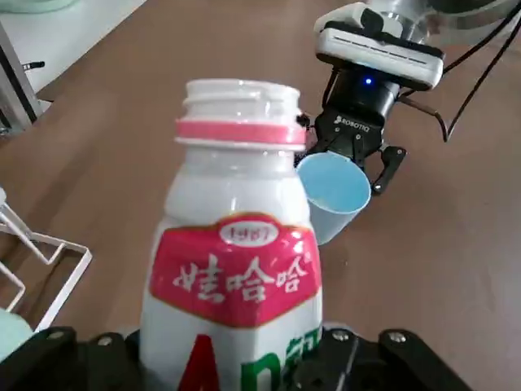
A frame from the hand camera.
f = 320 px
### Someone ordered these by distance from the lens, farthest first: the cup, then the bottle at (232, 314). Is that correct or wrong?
correct

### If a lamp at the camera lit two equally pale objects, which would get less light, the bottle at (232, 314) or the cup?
the cup

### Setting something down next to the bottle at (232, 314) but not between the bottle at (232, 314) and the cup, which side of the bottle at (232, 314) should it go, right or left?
left

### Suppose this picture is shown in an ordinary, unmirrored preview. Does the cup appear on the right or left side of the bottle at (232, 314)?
right

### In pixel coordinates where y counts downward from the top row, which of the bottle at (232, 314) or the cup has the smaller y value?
the cup

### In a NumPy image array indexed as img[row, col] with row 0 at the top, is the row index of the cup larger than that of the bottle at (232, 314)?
no

